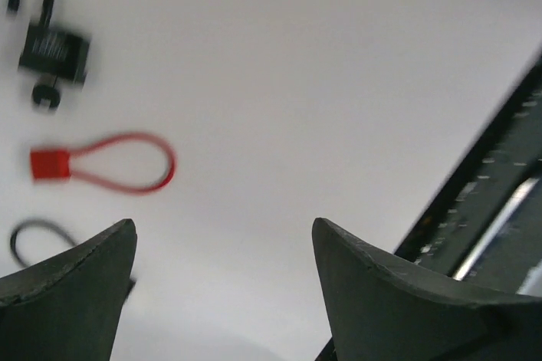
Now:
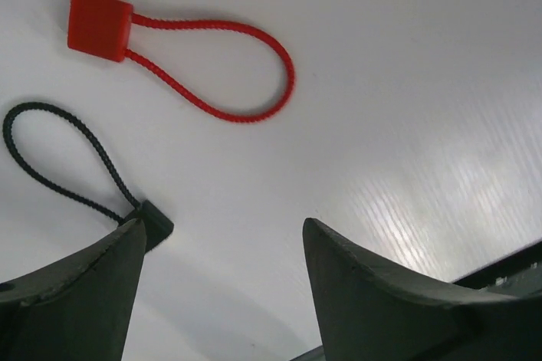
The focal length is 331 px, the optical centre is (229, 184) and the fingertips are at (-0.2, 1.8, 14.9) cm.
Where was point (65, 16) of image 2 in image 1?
[30, 166]
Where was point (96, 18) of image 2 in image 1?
[45, 161]
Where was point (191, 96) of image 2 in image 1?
[114, 186]
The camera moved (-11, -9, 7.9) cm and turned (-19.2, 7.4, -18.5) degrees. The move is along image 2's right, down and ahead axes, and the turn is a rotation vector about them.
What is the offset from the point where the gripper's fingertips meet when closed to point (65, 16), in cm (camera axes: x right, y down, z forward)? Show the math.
Match in image 1: (30, 166)
Lens distortion: small
Without the rotation = (30, 166) rotated by (19.2, -7.4, 18.5) degrees = (-23, -46)
Parallax in x = -23 - 65 = -88 px
Pixels from centre = -23 - 229 = -252 px
Depth = (focal length * move right - pixels from centre * move ahead) / parallax = (331 * (-11) - (-252) * 7.9) / (-88) = (-3641 - (-1990.8)) / (-88) = -1650.2 / (-88) = 18.8 cm
Right of the camera ~ -9.4 cm
Down from the camera ~ -9.7 cm
Offset = (right, down, depth) - fingertips = (-9.4, -9.7, 18.8) - (-0.2, 1.8, 14.9) = (-9.2, -11.5, 3.9) cm
Between the fingers? no
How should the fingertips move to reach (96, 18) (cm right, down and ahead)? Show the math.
Match in image 1: (45, 161)
Lens distortion: small
Without the rotation = (45, 161) rotated by (19.2, -7.4, 18.5) degrees = (-2, -45)
Parallax in x = -2 - 96 = -98 px
Pixels from centre = -2 - 229 = -231 px
Depth = (focal length * move right - pixels from centre * move ahead) / parallax = (331 * (-11) - (-231) * 7.9) / (-98) = (-3641 - (-1824.9)) / (-98) = -1816.1 / (-98) = 18.5 cm
Right of the camera ~ -7.6 cm
Down from the camera ~ -9.4 cm
Offset = (right, down, depth) - fingertips = (-7.6, -9.4, 18.5) - (-0.2, 1.8, 14.9) = (-7.4, -11.2, 3.6) cm
Between the fingers? no
